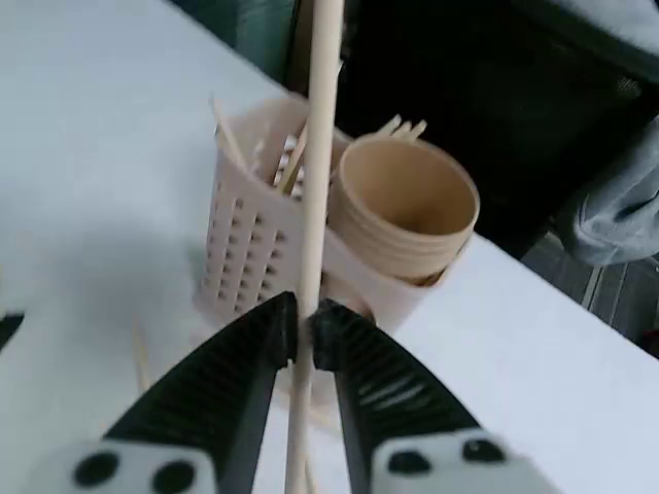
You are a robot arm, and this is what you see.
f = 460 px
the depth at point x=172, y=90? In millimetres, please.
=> 524
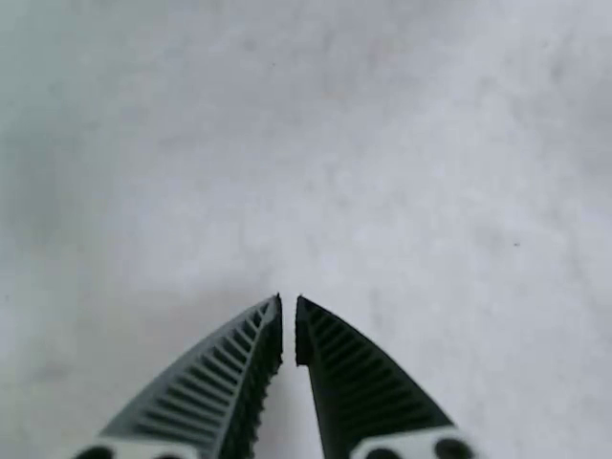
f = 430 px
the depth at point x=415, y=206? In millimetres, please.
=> 142
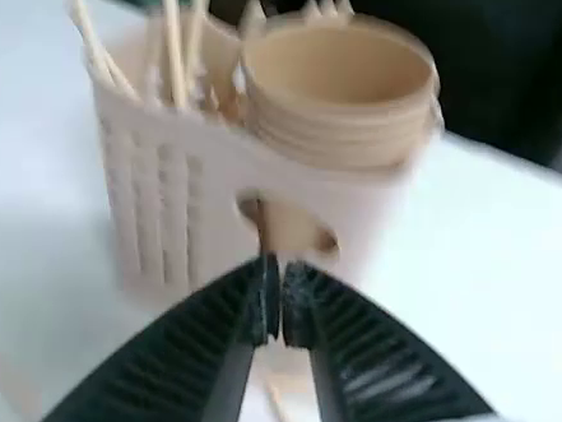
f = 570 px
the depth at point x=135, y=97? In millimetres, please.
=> 243
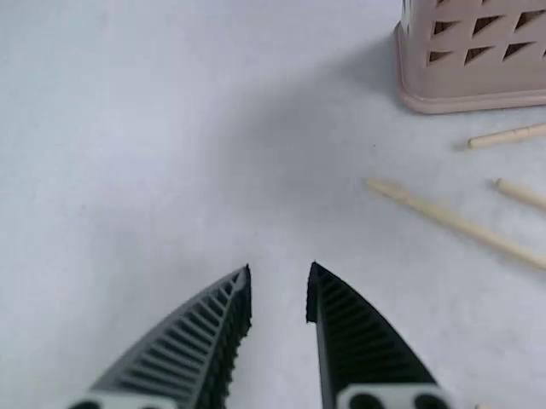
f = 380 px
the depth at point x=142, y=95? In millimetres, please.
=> 245
